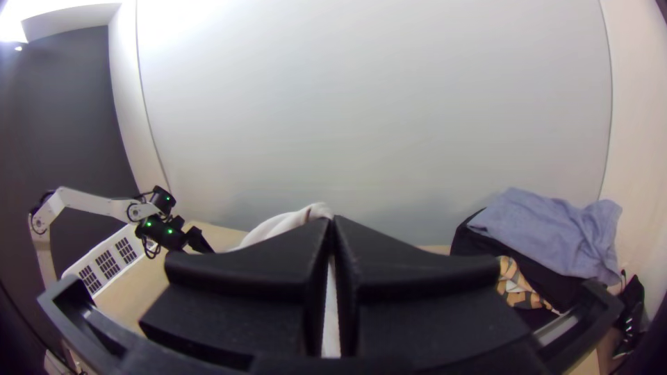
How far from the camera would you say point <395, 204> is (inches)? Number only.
25.5
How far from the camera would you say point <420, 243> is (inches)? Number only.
25.9
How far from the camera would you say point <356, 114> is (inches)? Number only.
23.7
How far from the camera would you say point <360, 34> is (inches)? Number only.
20.6
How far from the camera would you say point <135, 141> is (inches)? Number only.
42.2
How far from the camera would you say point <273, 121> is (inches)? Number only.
27.1
